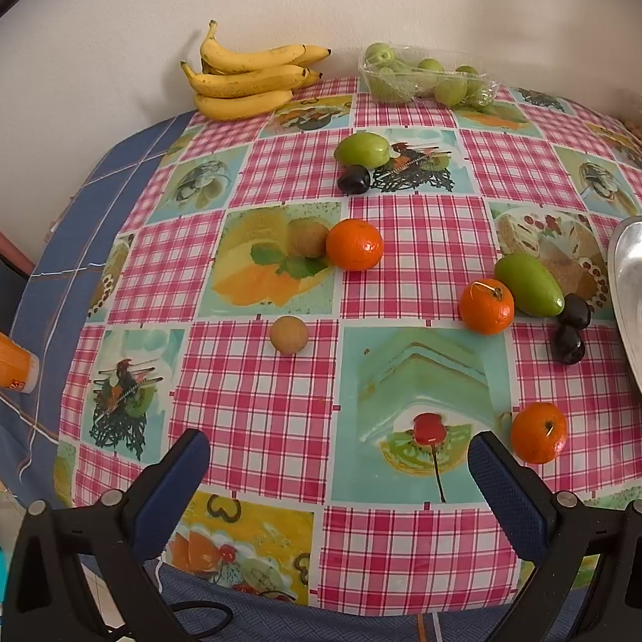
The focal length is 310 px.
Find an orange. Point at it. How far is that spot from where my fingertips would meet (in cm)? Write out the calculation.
Where the fingertips would meet: pixel (335, 421), depth ≈ 13.1 cm
Orange: pixel (354, 247), depth ≈ 20.6 cm
Ahead = object depth − fingertip depth = 20.6 − 13.1 = 7.5 cm
Right of the fingertips ≈ 1.3 cm
Down from the fingertips ≈ -9.8 cm
Straight-line distance = √(ahead² + right² + down²) = √(7.5² + 1.3² + (-9.8)²) = 12.4 cm
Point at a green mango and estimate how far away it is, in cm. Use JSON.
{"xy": [537, 293], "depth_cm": 17.5}
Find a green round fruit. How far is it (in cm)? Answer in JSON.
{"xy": [366, 149], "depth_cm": 24.9}
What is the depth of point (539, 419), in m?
0.146
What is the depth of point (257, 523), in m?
0.173
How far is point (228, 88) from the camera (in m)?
0.326
